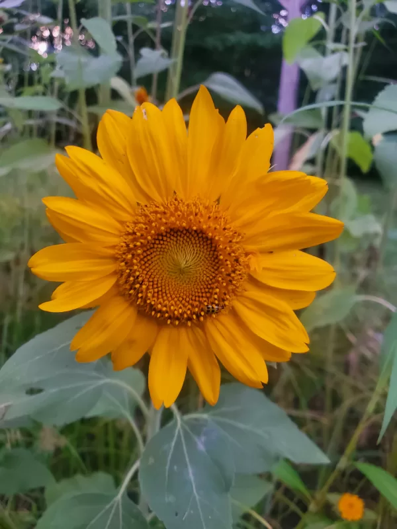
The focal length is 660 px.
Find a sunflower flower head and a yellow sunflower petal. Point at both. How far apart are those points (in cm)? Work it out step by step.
Sunflower flower head: at (185, 248), depth: about 27.6 cm
Yellow sunflower petal: at (200, 144), depth: about 25.6 cm
Gap in the image plane: about 4.0 cm
Depth gap = 27.6 - 25.6 = 2.0 cm
Distance = sqrt(gap in the image plane^2 + depth gap^2) = sqrt(4.0^2 + 2.0^2) = 4.5 cm
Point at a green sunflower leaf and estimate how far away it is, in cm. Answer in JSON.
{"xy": [255, 430], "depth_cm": 32.9}
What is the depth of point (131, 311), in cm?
27.2
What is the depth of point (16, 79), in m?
0.39
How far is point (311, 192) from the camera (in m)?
0.26
